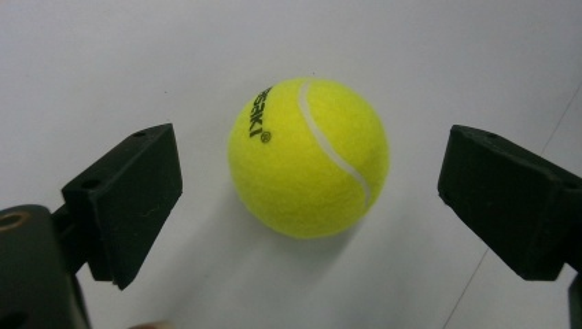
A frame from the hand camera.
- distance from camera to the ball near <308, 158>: 95 mm.
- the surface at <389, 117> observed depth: 179 mm.
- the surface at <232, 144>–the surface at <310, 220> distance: 40 mm.
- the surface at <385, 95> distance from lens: 184 mm.
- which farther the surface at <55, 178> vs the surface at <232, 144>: The surface at <55, 178>.
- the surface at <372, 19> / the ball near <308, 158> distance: 156 mm.
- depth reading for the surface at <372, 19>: 205 mm.
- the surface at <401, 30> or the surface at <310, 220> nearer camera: The surface at <310, 220>.
